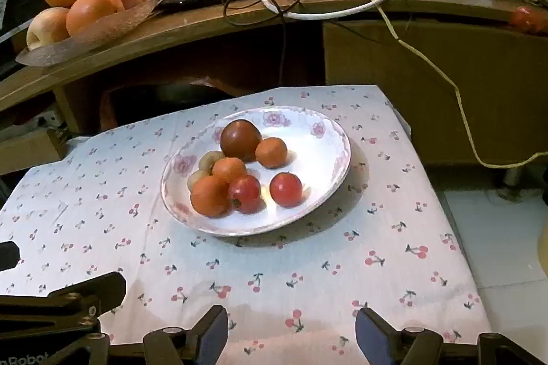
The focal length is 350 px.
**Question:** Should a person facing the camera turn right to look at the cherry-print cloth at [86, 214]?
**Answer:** Yes

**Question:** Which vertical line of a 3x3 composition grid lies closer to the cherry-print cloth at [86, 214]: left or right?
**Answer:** Left

